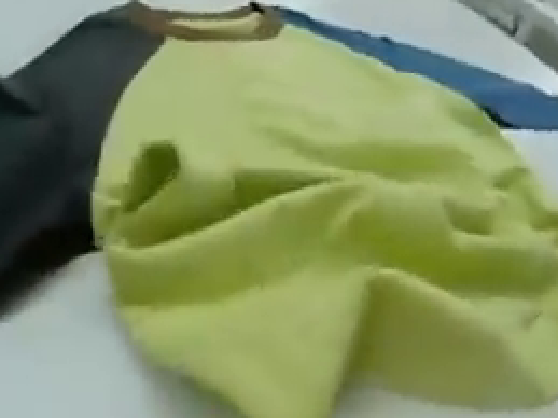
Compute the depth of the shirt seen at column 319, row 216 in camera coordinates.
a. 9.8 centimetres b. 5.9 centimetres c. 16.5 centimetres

c

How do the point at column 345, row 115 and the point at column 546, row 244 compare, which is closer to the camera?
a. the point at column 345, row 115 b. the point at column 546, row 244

b

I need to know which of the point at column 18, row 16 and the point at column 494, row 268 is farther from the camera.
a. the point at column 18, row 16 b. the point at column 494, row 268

a

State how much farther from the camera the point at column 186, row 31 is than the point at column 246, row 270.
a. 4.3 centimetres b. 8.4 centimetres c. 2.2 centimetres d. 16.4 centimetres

d

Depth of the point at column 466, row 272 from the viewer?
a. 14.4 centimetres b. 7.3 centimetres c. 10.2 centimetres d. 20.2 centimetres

d

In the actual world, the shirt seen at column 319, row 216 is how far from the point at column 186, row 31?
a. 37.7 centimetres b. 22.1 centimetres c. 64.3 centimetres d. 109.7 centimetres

b

